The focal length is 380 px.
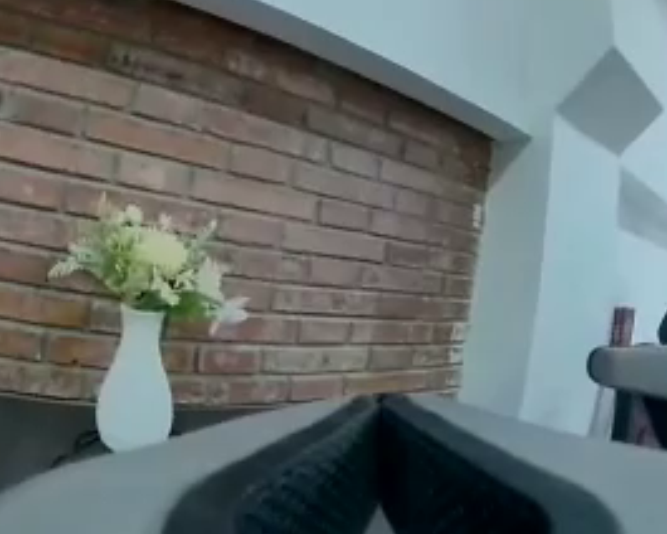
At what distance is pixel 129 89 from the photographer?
1.795ft

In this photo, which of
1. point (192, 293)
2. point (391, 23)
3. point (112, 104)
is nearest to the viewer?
point (192, 293)

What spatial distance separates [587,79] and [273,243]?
813 mm

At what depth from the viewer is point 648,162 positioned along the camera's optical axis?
48.32 inches

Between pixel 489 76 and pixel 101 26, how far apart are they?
77.4cm

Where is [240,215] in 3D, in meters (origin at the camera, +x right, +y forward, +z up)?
(-0.166, 0.665, 0.089)

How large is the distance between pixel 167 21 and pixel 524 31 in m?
0.84

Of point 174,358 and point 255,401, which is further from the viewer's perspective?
point 255,401

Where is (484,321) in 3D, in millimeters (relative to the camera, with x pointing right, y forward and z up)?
(382, 924, -146)

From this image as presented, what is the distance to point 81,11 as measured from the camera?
0.48m

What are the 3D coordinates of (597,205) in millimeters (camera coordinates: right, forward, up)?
(739, 901, 158)

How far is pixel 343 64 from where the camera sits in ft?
2.14

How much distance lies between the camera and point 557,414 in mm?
887

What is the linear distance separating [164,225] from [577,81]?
0.93 metres

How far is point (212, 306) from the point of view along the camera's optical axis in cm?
50.3

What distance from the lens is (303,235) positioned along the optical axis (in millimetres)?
725

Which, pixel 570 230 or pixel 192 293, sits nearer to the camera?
pixel 192 293

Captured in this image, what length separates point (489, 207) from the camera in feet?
3.09

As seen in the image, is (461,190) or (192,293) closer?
(192,293)

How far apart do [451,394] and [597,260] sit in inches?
21.90

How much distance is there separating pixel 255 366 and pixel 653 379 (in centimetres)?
64.3

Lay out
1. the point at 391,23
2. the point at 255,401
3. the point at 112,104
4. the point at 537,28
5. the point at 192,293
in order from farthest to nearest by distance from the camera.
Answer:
the point at 537,28
the point at 255,401
the point at 391,23
the point at 112,104
the point at 192,293

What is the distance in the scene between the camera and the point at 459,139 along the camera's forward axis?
89.0cm
